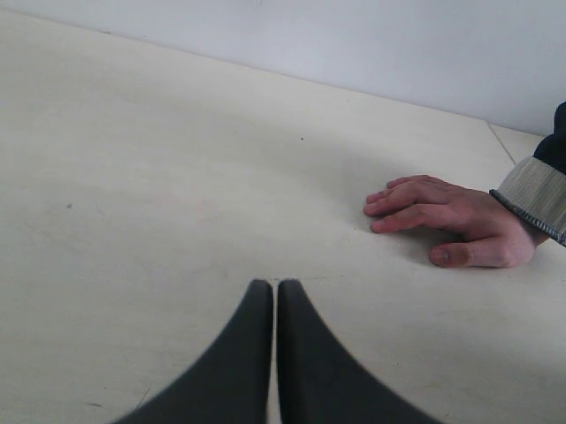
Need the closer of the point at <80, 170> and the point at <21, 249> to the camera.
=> the point at <21, 249>
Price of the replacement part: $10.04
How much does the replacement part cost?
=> The replacement part costs $10.04.
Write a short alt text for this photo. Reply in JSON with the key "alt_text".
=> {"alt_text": "A hand resting on a pale, mostly bare surface, with a blurry dark shape at the bottom edge"}
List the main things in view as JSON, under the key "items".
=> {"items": ["hand", "sleeve cuff", "pale flat surface", "plain wall", "blurry dark shape at the bottom edge"]}
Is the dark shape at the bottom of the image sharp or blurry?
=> It is blurry, with soft edges.
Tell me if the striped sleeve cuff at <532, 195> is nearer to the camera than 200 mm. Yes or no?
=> no
